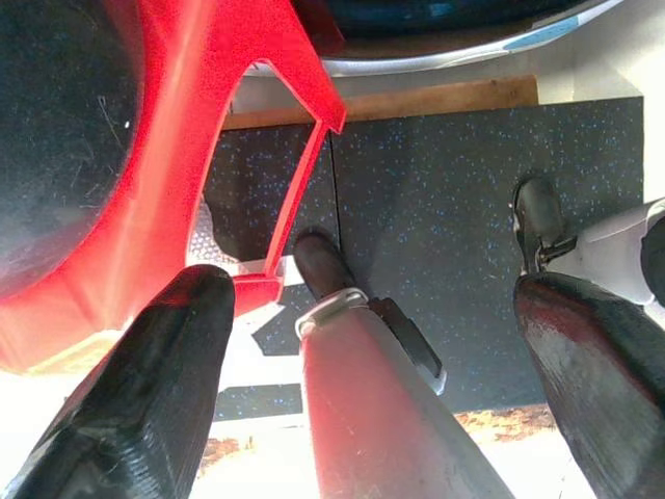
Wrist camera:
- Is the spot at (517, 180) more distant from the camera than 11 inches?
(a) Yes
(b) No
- (a)
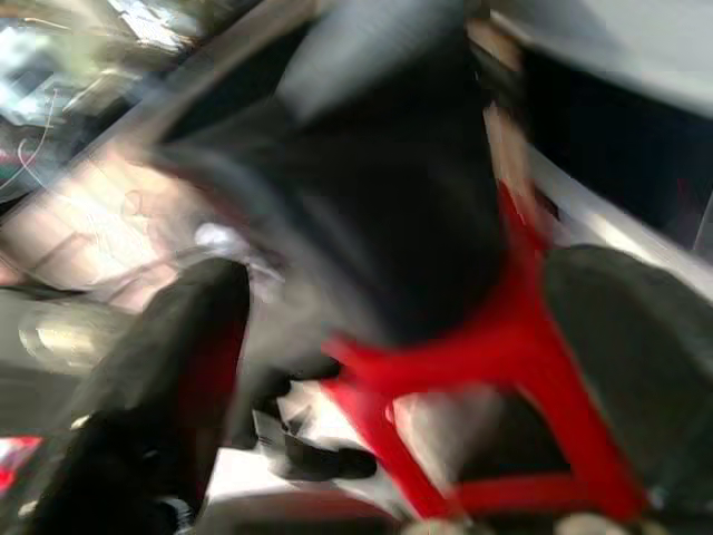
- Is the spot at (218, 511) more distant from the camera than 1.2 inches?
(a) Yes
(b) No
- (a)
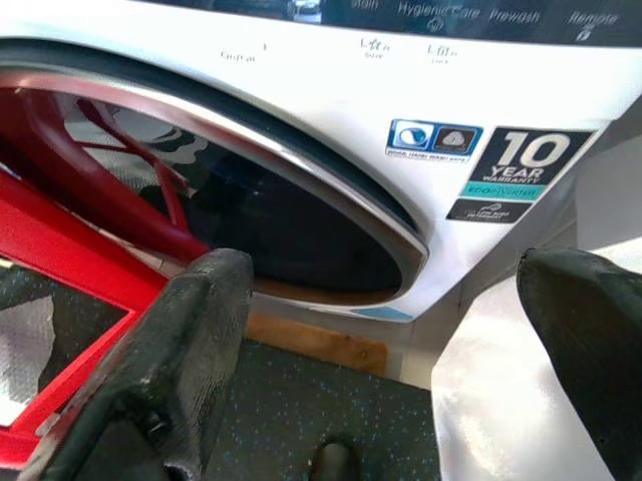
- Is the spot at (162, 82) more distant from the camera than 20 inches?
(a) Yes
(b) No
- (b)
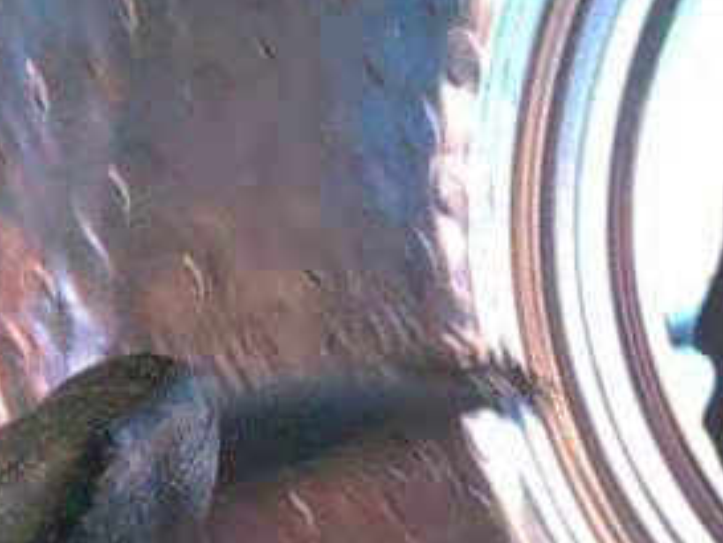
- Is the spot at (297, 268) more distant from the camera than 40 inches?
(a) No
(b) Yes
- (a)
